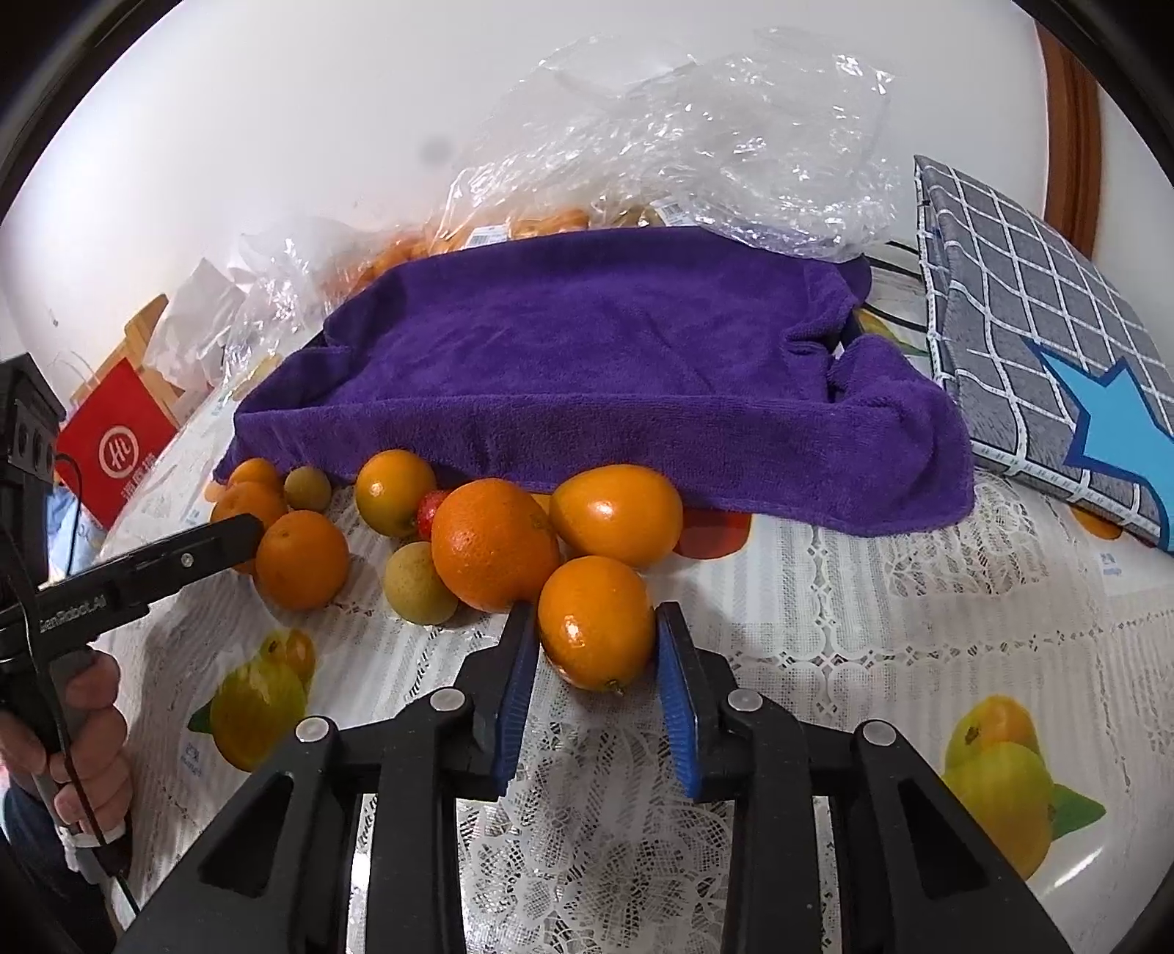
Kindly provide the distance between the purple towel @ column 536, row 362 and the orange @ column 596, row 630. Round it. Answer in a sentence. -> The Euclidean distance from the purple towel @ column 536, row 362 to the orange @ column 596, row 630 measures 17 centimeters.
Jaw opening for the orange @ column 596, row 630? Round it. Answer in a sentence. -> The real width of the orange @ column 596, row 630 is roughly 3 centimeters.
Let me know the depth of the purple towel @ column 536, row 362. Round it. Answer in a sentence. -> The camera depth at the purple towel @ column 536, row 362 is 23 centimeters.
